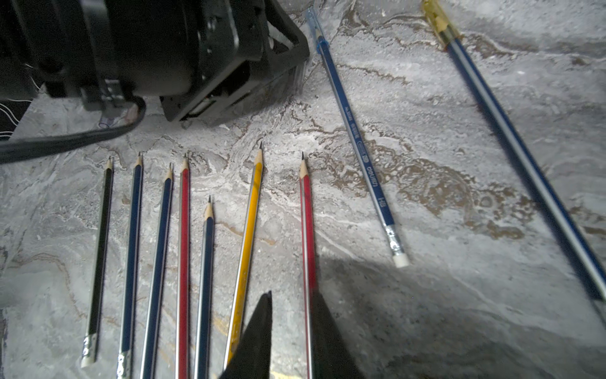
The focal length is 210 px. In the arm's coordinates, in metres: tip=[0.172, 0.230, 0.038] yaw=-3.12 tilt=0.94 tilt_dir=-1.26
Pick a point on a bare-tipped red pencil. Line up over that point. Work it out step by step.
Bare-tipped red pencil: at (310, 285)
Spot straight below the gripper: (312, 302)
Gap right in the image ≈ -0.002 m
Gap up in the image ≈ 0.008 m
Image right, in the arm's axes = (cos(yaw), sin(yaw)) = (cos(-3.12), sin(-3.12)) = (-1.000, -0.022)
Image up, in the arm's axes = (-sin(yaw), cos(yaw)) = (0.022, -1.000)
Move = gap right · image right + gap up · image up = -0.002 · (-1.000, -0.022) + 0.008 · (0.022, -1.000) = (0.002, -0.008) m
Target = tip + move = (0.172, 0.230) + (0.002, -0.008) = (0.174, 0.222) m
Distance to move = √(0.002² + (-0.008)²) = 0.008 m
Lined up to begin with (within 0.02 m)? 0.008 < 0.02, so yes
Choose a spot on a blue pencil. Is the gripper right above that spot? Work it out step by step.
Blue pencil: at (148, 362)
Spot straight below the gripper: (312, 302)
Gap right in the image ≈ -0.117 m
Gap up in the image ≈ -0.037 m
Image right, in the arm's axes = (cos(yaw), sin(yaw)) = (cos(-3.12), sin(-3.12)) = (-1.000, -0.022)
Image up, in the arm's axes = (-sin(yaw), cos(yaw)) = (0.022, -1.000)
Move = gap right · image right + gap up · image up = -0.117 · (-1.000, -0.022) + (-0.037) · (0.022, -1.000) = (0.116, 0.040) m
Target = tip + move = (0.172, 0.230) + (0.116, 0.040) = (0.288, 0.270) m
Distance to move = √(0.116² + 0.040²) = 0.123 m
Lined up (within 0.02 m)? 0.123 ≥ 0.02, so no
